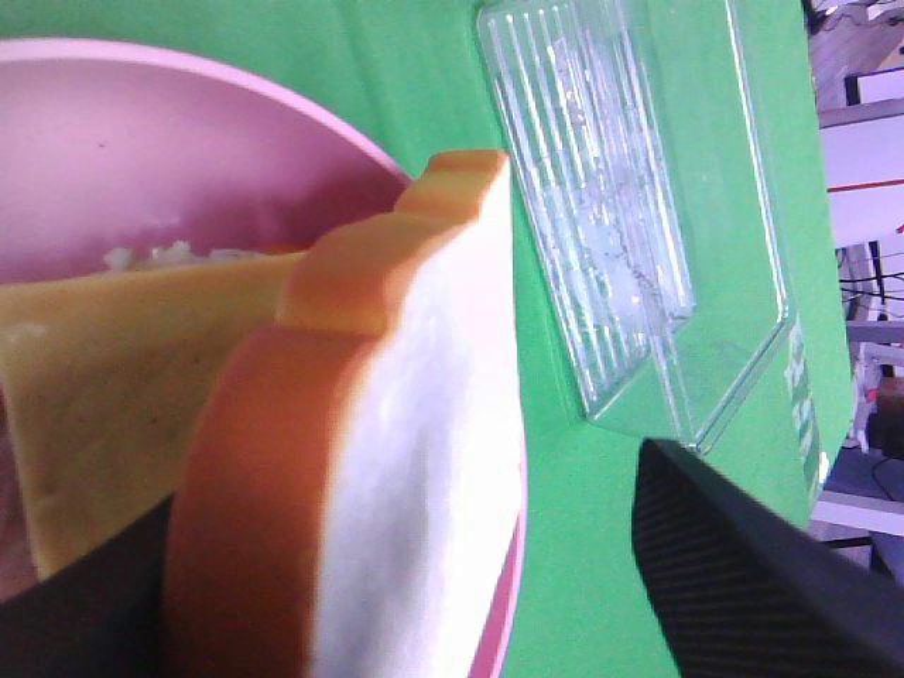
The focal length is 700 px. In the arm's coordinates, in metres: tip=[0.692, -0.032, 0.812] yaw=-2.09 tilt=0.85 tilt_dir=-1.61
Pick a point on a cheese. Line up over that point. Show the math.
Cheese: at (110, 356)
Spot straight below the gripper: (218, 427)
Offset right in the picture: about -0.039 m
Offset up in the picture: about 0.022 m
Picture right, in the arm's axes = (cos(yaw), sin(yaw)) = (cos(-2.09), sin(-2.09)) = (-0.496, -0.868)
Picture up, in the arm's axes = (-sin(yaw), cos(yaw)) = (0.868, -0.496)
Move = offset right * picture right + offset up * picture up = -0.039 * (-0.496, -0.868) + 0.022 * (0.868, -0.496) = (0.038, 0.023) m
New position = tip + move = (0.692, -0.032) + (0.038, 0.023) = (0.730, -0.009) m
Distance to move = sqrt(0.038^2 + 0.023^2) = 0.044 m
Lined up before the move (within 0.02 m)? 0.044 >= 0.02, so no
